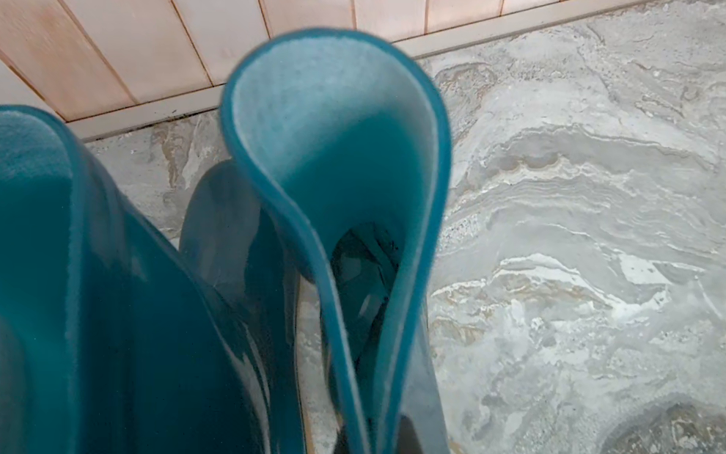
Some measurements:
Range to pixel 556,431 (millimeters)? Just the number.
338
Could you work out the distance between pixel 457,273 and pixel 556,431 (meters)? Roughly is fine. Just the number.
0.11
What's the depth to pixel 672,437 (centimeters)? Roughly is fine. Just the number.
33
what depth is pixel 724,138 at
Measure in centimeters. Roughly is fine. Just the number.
39
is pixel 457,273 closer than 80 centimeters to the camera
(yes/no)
yes
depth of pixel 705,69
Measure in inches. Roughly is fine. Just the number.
16
